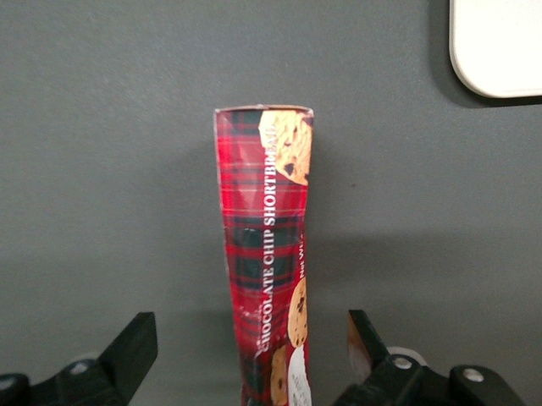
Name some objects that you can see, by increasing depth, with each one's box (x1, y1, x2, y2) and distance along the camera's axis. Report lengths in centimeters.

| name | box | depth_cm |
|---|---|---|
| red plaid cookie box | [215, 105, 313, 406] | 11.9 |
| white plastic object | [450, 0, 542, 98] | 20.6 |

